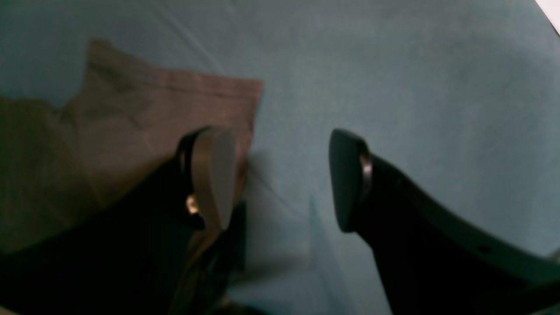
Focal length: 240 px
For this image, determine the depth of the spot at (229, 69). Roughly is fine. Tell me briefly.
Maybe 18 cm.
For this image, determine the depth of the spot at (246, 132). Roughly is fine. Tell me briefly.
Maybe 18 cm.
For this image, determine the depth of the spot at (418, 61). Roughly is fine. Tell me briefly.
Maybe 16 cm.
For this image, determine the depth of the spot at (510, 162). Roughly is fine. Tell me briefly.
Maybe 15 cm.
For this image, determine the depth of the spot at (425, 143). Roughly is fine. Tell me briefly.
Maybe 16 cm.
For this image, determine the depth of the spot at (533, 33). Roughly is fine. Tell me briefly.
Maybe 15 cm.
